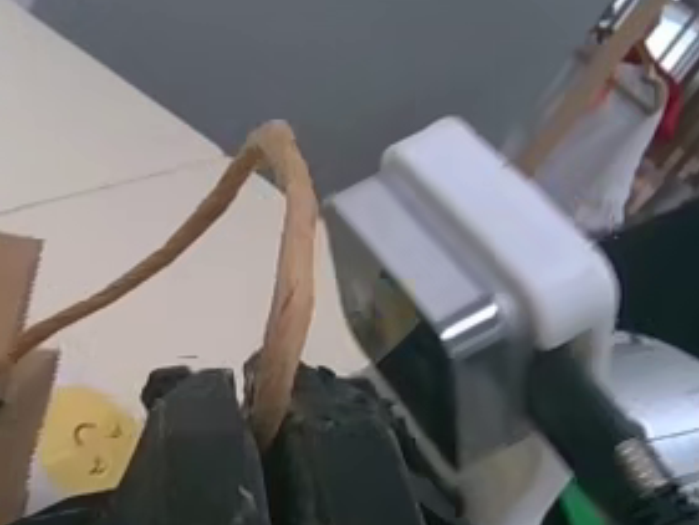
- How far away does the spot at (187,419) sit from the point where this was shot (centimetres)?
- 7.7cm, roughly.
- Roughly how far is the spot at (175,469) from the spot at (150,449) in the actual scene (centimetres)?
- Around 0.4cm, point to point.
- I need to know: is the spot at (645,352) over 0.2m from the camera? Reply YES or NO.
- YES
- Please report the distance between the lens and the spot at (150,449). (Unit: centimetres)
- 7.3cm, roughly.
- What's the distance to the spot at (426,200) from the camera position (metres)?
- Somewhere near 0.147m.
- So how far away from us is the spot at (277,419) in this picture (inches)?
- It's roughly 3.2in from the lens.
